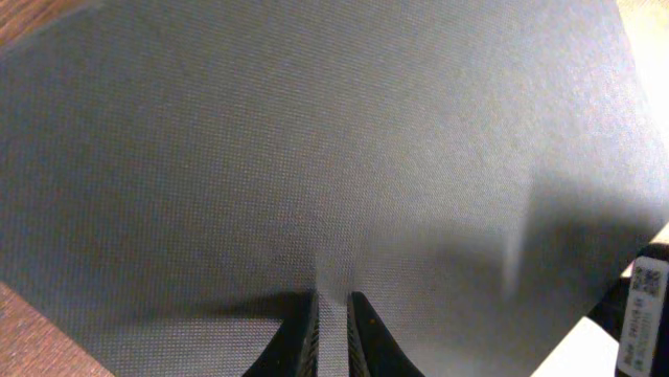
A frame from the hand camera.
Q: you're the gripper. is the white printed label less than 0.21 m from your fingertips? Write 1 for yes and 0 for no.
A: 1
